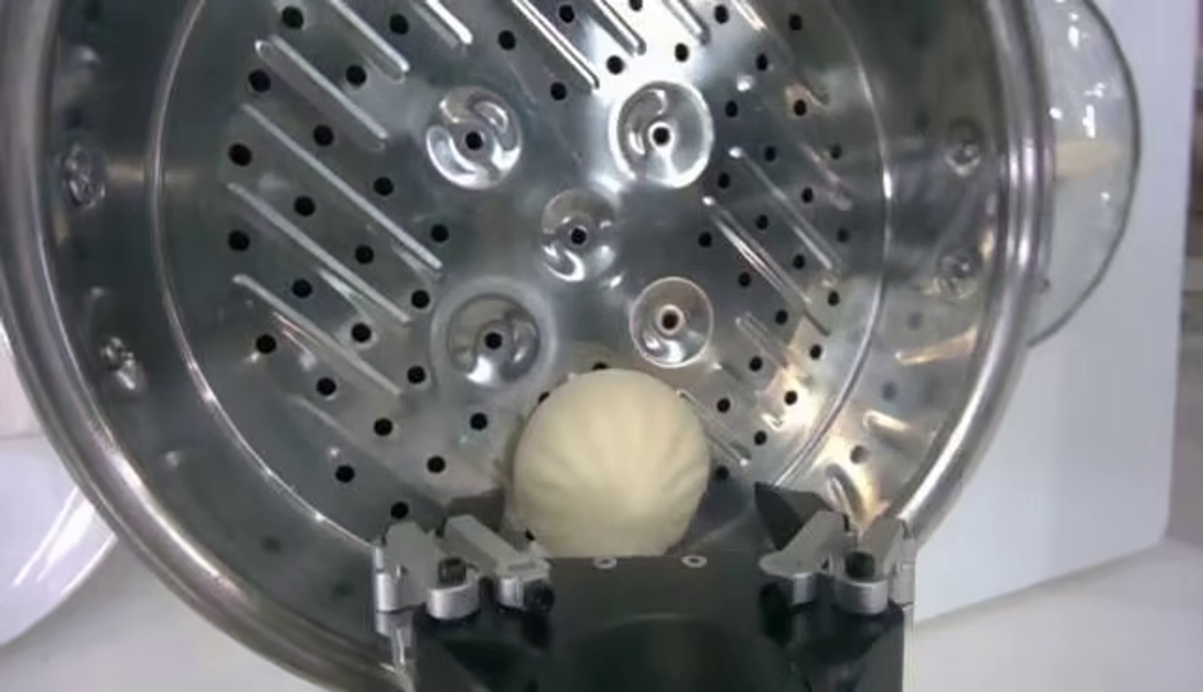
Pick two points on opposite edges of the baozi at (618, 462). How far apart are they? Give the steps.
Actual size ≈ 7.9 cm
Endpoints: (512, 462), (709, 462)
Size in the image = 709 - 512 = 197 px
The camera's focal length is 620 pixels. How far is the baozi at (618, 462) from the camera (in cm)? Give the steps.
Distance = focal length × actual size / size in the image = 620 × 7.9 / 197 = 24.9 cm
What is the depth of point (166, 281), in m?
0.196
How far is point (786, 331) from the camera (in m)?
0.272
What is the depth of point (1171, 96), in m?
0.496
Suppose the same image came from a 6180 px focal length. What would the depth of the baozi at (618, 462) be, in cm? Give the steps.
Distance = focal length × actual size / size in the image = 6180 × 7.9 / 197 = 247.8 cm
